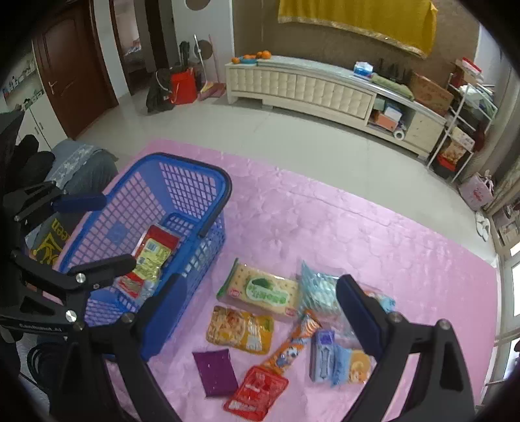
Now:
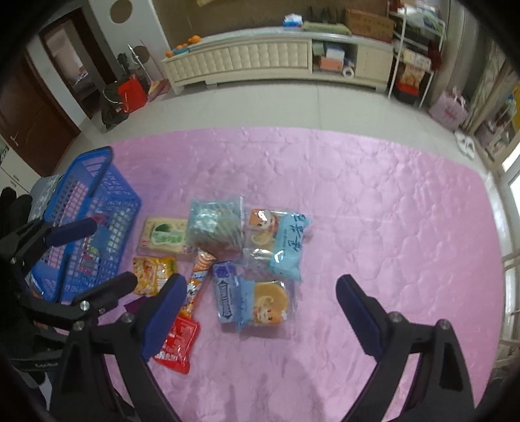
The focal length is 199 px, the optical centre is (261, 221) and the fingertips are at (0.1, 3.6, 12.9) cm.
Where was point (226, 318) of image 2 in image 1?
[322, 378]
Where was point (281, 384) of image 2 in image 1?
out of view
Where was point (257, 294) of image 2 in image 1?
[352, 360]
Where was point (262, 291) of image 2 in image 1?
[355, 358]
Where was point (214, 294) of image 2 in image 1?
[311, 356]
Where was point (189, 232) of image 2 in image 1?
[306, 301]
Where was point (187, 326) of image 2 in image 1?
[277, 382]
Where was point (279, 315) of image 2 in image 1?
[365, 376]
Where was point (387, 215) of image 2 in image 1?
[411, 296]
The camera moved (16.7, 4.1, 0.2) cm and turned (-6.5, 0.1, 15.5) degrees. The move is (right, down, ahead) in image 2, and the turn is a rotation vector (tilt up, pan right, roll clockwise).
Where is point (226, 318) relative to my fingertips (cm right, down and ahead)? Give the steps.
Match in image 1: (322, 378)
Lens distortion: too large to triangulate
Depth by eye: about 20.6 cm
Right of the camera: about -4.0 cm
Down from the camera: about 11.1 cm
From the fingertips = (right, down, depth) - fingertips = (-4.0, 11.1, 20.6) - (0.1, 3.6, 12.9) = (-4.1, 7.5, 7.7) cm
Between the fingers? no
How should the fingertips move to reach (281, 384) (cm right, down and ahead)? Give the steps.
Match in image 1: out of view, so can't triangulate
Depth by eye: about 17.8 cm
Right of the camera: about 2.4 cm
Down from the camera: about 19.5 cm
From the fingertips = (right, down, depth) - fingertips = (2.4, 19.5, 17.8) - (0.1, 3.6, 12.9) = (2.3, 15.9, 4.9) cm
Between the fingers? no
